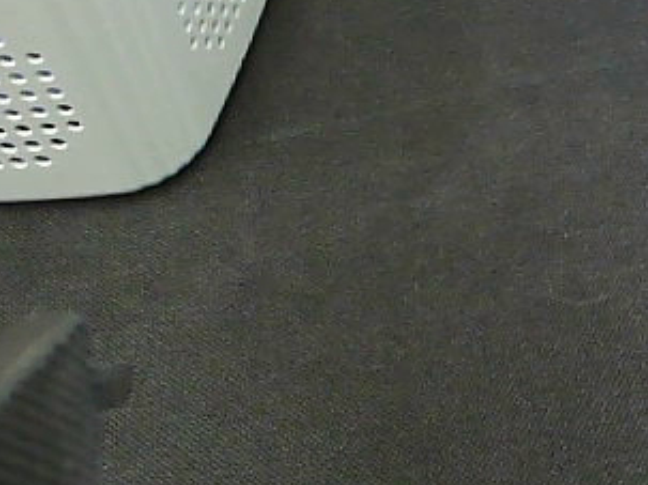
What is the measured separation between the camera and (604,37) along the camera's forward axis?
478 millimetres

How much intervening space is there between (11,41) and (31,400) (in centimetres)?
29.7

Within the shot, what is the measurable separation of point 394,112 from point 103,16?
148 mm

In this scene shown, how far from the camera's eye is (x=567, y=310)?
15.92 inches

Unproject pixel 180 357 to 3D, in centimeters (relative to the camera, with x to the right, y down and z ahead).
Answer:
(-5.4, 4.3, 42.3)

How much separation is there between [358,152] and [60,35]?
0.468 feet

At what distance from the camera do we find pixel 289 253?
44.1 cm

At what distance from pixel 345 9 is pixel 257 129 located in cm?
8.4

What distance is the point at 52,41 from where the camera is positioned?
0.38 meters

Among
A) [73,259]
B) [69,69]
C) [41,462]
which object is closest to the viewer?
[41,462]

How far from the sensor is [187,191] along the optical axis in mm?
468

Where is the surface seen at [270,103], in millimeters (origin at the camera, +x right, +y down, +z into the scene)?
(-25, -64, 489)

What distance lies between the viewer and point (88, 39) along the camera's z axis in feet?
1.25

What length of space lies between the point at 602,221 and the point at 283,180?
0.14 m

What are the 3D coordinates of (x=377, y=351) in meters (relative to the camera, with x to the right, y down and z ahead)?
(0.021, 0.041, 0.410)

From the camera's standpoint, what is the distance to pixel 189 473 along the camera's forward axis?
15.60 inches

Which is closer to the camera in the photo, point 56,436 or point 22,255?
point 56,436

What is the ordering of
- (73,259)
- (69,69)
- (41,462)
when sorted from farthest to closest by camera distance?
1. (73,259)
2. (69,69)
3. (41,462)

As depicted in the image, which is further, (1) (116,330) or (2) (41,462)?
(1) (116,330)

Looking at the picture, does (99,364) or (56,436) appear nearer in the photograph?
(56,436)

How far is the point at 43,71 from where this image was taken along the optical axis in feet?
1.29

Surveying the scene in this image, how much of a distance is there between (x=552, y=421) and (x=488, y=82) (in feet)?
0.54

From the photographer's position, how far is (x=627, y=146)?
442mm
